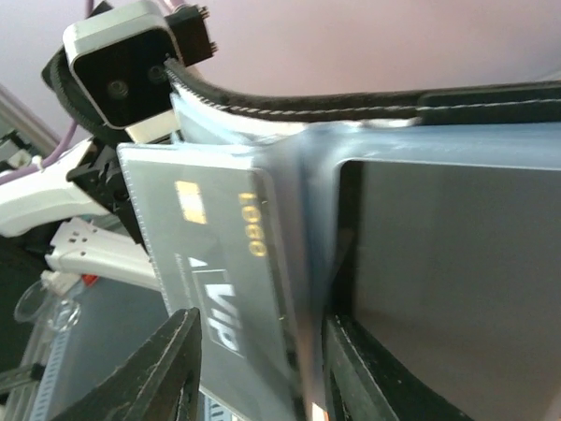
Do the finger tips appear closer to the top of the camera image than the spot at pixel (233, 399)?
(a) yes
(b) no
a

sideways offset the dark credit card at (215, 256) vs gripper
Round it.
0.01 m left

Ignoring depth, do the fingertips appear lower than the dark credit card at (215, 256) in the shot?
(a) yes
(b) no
a

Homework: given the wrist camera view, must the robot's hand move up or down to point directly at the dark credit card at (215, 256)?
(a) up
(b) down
a

